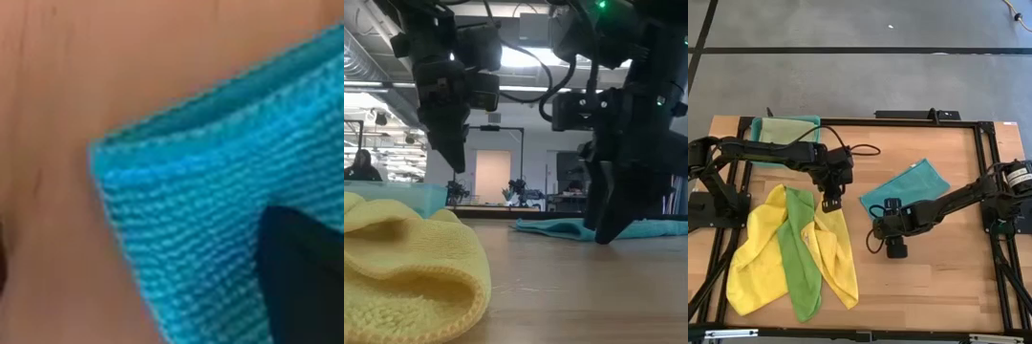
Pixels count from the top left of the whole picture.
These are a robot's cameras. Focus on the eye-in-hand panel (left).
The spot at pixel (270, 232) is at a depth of 10.7 centimeters.
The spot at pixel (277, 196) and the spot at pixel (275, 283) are 1.3 centimeters apart.
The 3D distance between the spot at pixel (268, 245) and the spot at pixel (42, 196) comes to 3.3 centimeters.
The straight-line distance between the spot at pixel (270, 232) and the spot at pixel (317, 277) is 1.5 centimeters.
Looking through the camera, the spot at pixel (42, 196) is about 10.3 centimeters away.
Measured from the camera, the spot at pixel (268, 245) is 10.8 centimeters away.
